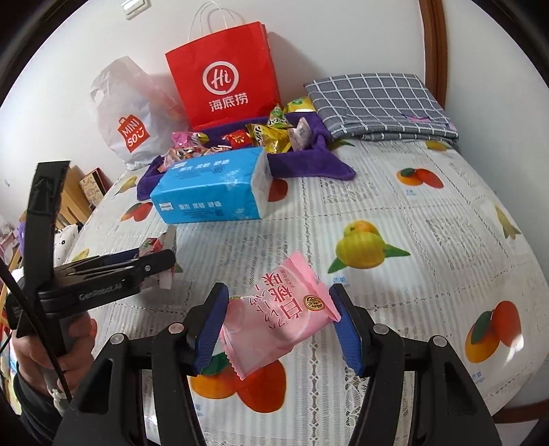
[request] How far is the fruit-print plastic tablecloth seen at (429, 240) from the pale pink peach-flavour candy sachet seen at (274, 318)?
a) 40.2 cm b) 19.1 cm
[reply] b)
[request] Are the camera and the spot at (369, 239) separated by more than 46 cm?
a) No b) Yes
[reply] a)
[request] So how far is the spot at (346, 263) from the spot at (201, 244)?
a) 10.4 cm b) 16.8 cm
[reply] b)
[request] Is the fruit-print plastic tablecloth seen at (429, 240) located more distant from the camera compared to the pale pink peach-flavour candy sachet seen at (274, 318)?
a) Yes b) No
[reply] a)
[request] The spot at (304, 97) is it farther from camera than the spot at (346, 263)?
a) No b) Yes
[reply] b)
